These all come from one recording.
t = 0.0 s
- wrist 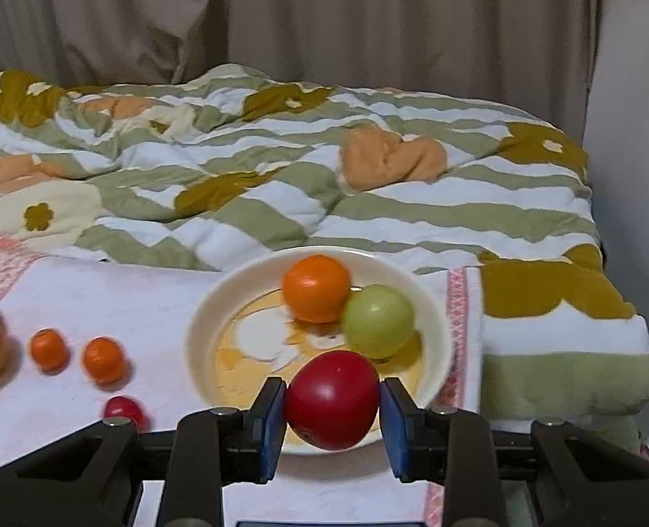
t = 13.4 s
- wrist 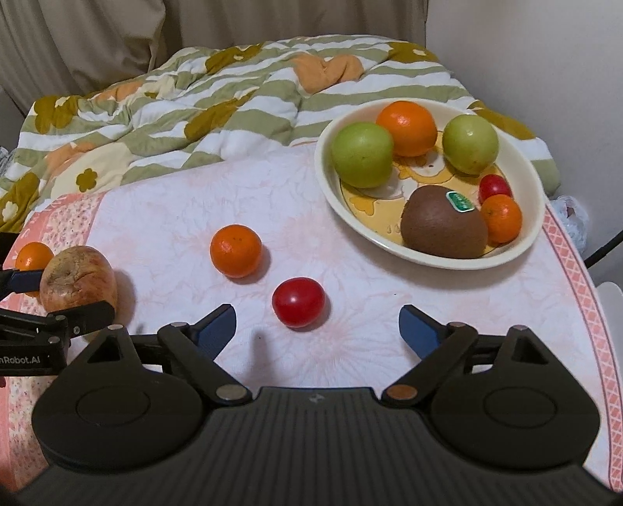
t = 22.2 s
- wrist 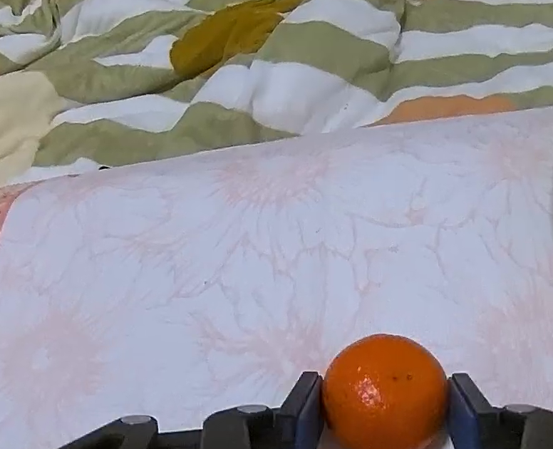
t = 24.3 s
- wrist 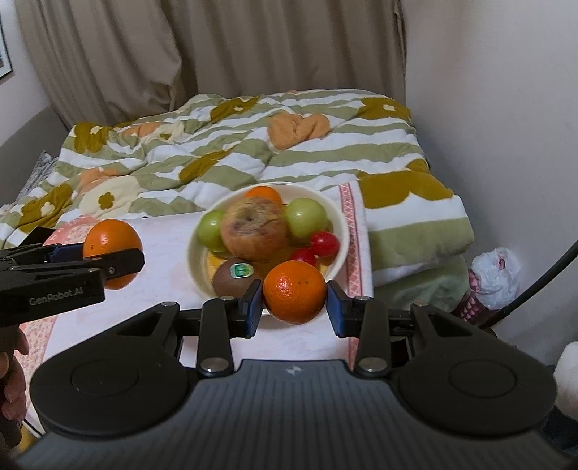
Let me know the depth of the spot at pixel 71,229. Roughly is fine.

~17 inches

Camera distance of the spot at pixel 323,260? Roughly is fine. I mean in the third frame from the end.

~8 inches

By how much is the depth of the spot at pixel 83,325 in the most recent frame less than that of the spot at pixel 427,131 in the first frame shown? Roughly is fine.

32 inches

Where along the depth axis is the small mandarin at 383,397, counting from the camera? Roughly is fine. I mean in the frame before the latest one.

~5 inches

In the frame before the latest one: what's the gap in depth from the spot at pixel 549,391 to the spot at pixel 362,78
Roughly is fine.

~15 inches

